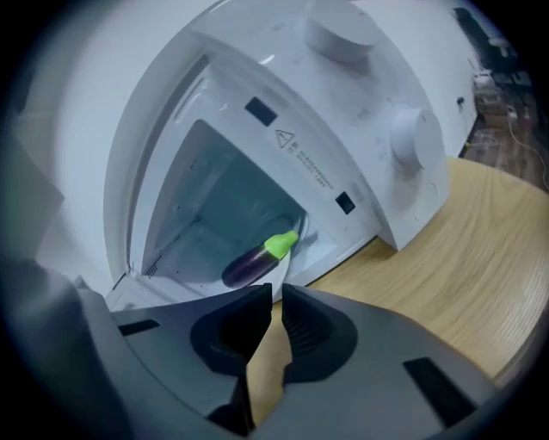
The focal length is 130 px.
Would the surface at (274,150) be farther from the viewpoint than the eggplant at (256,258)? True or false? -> false
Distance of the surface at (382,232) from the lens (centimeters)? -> It's roughly 11.4 cm from the lens.
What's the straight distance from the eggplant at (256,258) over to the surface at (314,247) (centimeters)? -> approx 7.7 cm
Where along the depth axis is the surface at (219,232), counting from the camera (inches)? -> Looks like 16.1 in.
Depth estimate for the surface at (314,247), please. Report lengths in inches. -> It's 6.6 in away.
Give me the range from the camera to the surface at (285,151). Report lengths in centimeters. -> Roughly 9.1 cm from the viewpoint.
